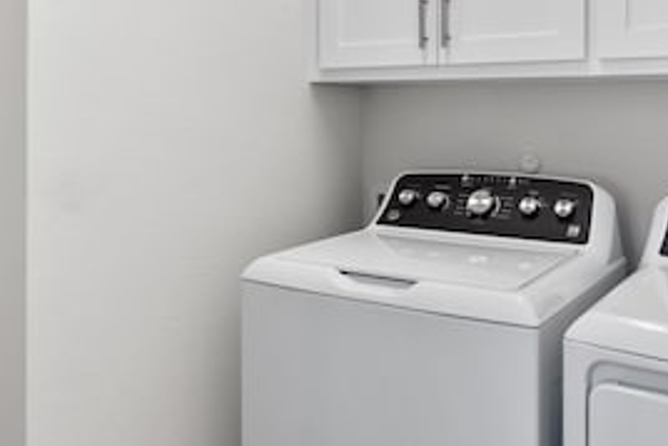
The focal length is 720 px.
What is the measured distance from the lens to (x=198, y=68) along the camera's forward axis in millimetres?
1652

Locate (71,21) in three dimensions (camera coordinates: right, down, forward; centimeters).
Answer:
(-51, -39, 136)

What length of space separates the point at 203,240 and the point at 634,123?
1139mm

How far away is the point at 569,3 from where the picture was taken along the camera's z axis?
1.62 metres

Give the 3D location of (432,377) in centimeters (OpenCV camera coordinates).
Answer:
(18, 28, 141)

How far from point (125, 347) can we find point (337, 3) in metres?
1.04

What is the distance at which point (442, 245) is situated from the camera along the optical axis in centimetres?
185

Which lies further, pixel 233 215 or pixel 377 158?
pixel 377 158

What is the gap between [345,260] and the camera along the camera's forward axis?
1633 millimetres

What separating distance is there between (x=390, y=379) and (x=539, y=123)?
35.9 inches

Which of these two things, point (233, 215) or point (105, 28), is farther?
point (233, 215)

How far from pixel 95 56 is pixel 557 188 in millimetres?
1142

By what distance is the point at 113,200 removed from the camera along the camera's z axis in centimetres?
150

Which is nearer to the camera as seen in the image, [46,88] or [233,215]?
[46,88]

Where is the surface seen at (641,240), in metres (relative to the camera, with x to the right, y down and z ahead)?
(0.79, 0.04, 1.89)

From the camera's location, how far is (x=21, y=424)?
140 cm

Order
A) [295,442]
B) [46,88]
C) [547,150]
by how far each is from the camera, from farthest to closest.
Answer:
1. [547,150]
2. [295,442]
3. [46,88]

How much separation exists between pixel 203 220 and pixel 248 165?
0.20 m

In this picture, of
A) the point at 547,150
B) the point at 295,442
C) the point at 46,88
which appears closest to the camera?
the point at 46,88

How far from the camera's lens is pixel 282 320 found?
5.23 feet

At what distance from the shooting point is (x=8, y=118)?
1339 mm

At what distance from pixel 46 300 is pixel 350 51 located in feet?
3.29

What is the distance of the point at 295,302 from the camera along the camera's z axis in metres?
1.57
